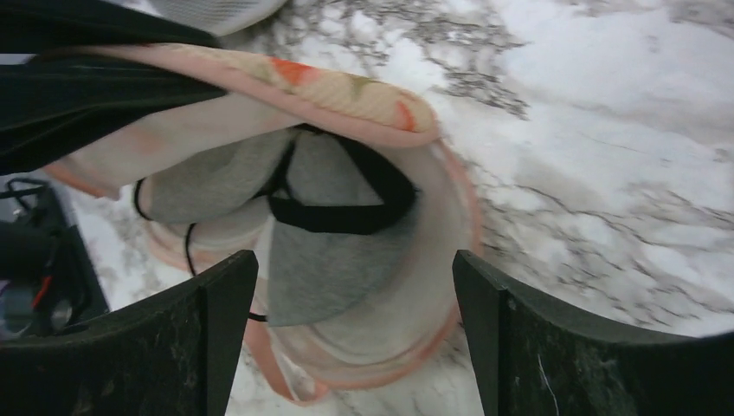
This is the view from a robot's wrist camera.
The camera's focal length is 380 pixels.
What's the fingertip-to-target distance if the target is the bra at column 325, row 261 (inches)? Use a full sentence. The gap between the jaw tips and the bra at column 325, row 261 is about 4.2 inches.
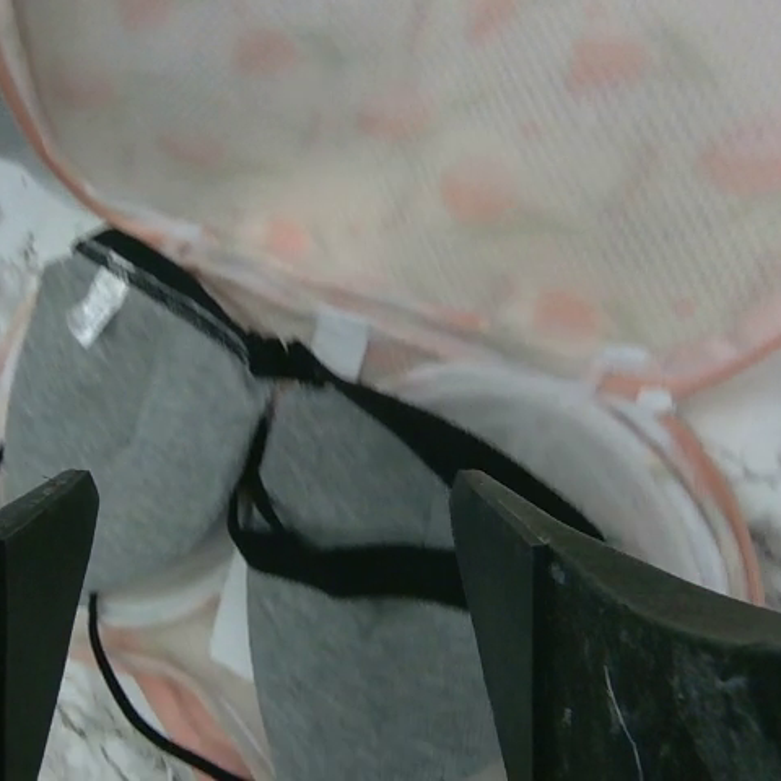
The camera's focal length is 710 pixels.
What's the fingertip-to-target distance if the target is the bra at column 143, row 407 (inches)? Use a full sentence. The gap between the jaw tips and the bra at column 143, row 407 is about 5.4 inches.
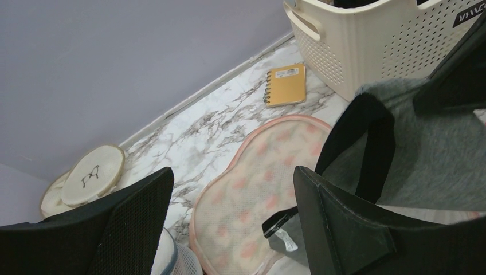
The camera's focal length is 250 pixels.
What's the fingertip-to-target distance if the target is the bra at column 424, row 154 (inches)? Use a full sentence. The gap between the jaw tips and the bra at column 424, row 154 is about 5.1 inches.
